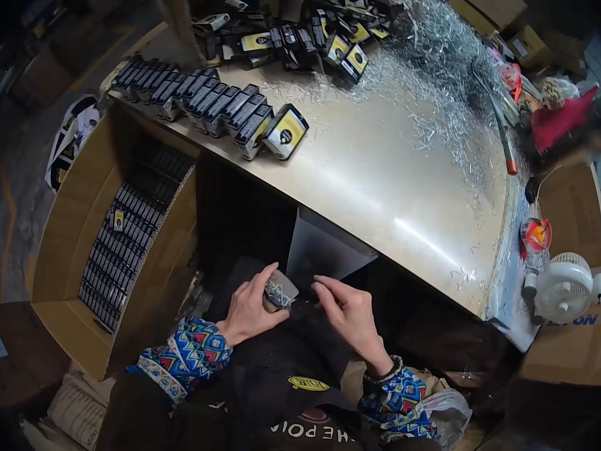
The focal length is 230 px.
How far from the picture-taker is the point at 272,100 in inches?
14.39

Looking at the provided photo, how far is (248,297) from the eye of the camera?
351 millimetres

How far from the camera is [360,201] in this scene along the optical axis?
14.03 inches

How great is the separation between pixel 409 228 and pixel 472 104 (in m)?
0.450

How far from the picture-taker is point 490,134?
43.9 centimetres

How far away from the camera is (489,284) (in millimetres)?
368

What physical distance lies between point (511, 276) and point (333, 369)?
0.501m

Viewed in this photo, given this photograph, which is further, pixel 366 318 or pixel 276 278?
pixel 276 278

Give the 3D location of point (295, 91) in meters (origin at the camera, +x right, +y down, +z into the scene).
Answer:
(-0.011, -0.245, 0.372)

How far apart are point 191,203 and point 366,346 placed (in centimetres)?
40.7

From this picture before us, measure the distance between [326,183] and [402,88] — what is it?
1.017 ft

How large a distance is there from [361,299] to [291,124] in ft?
0.877

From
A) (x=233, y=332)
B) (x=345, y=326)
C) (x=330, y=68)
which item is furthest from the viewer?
(x=330, y=68)

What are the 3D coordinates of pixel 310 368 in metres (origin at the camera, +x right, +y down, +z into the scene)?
(0.020, 0.293, 0.409)

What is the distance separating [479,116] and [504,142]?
0.171 meters

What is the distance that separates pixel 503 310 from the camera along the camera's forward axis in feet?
1.166

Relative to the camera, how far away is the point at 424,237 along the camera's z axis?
361 millimetres

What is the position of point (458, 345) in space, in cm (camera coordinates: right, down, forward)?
(63.0, 47.9, 66.7)

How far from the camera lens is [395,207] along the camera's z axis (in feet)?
1.184

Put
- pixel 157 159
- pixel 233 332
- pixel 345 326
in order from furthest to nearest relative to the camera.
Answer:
pixel 157 159, pixel 233 332, pixel 345 326

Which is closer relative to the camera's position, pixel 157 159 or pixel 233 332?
pixel 233 332

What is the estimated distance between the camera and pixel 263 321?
13.95 inches
